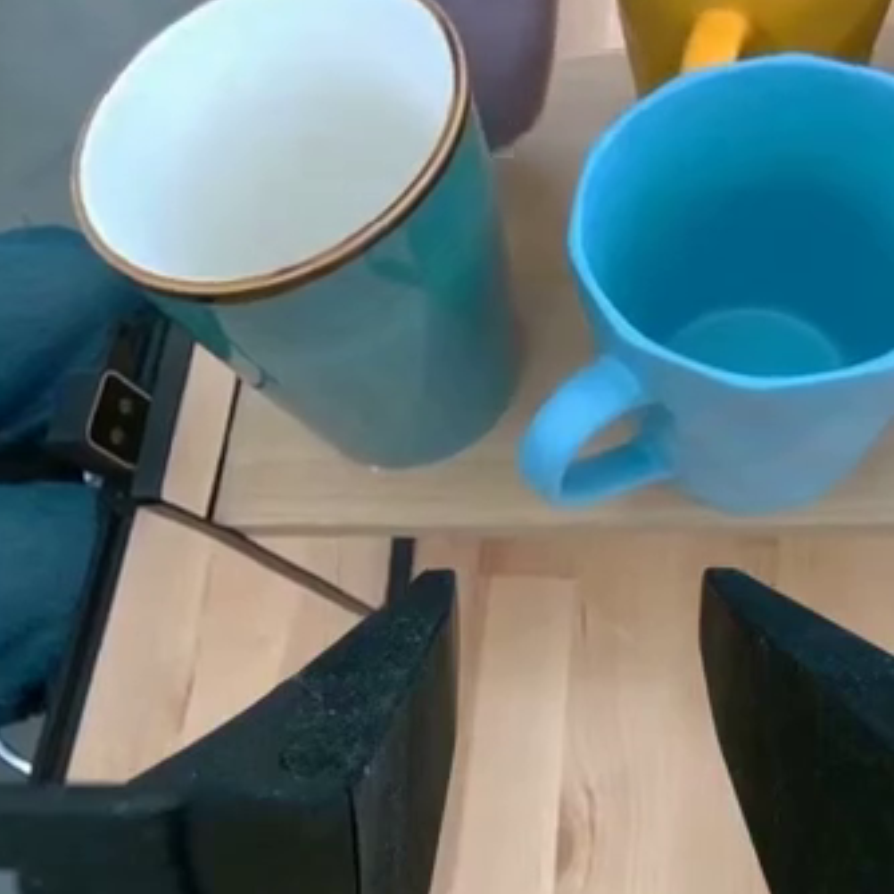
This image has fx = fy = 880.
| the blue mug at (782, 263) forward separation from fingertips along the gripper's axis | 17 centimetres |
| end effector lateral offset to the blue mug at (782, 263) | right 7 centimetres |
